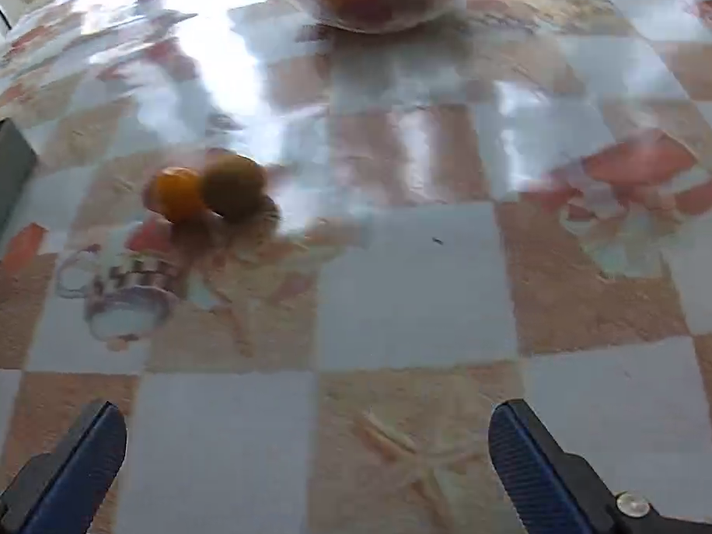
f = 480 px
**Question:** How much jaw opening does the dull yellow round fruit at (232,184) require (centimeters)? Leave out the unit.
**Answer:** 2.6

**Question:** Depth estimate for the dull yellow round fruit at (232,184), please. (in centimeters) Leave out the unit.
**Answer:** 18.7

